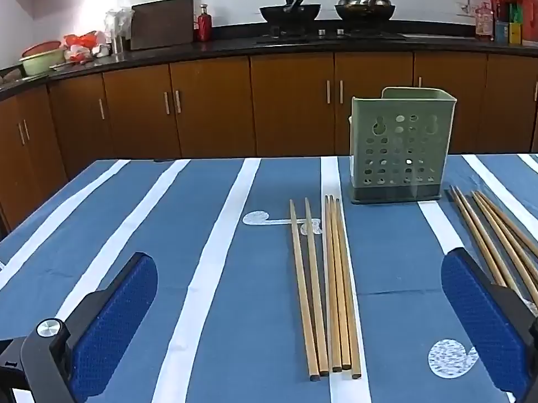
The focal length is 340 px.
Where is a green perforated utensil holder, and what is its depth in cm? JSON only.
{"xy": [402, 146], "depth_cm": 42.4}
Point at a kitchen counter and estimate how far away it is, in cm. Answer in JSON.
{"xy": [301, 45], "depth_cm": 147.9}
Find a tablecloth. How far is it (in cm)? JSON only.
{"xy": [201, 239], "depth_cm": 38.7}
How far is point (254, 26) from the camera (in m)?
1.967
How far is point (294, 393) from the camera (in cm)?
20.2
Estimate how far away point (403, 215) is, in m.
0.424
